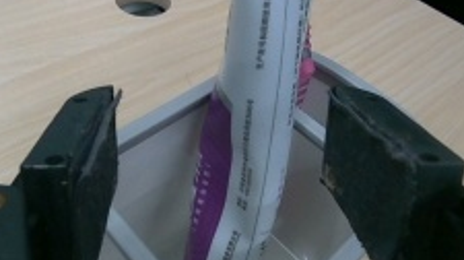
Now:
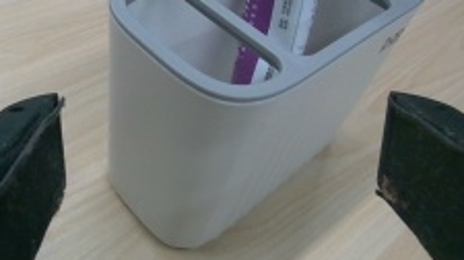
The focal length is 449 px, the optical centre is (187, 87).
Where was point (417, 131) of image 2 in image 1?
on the gripper
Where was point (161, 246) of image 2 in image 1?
out of view
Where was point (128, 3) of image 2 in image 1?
hidden
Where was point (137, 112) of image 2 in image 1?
out of view
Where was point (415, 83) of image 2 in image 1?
hidden
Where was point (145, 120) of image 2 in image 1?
out of view
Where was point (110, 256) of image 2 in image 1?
out of view
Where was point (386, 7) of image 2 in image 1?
hidden
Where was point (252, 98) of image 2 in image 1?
out of view
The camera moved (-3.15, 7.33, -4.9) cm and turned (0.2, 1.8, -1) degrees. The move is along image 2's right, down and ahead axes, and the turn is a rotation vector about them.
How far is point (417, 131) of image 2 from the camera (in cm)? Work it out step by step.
Match in image 1: it moves with the camera, so can't triangulate
Depth ~ 8.6 cm
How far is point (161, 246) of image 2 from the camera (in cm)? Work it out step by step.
Match in image 1: out of view, so can't triangulate
Depth ~ 21.8 cm
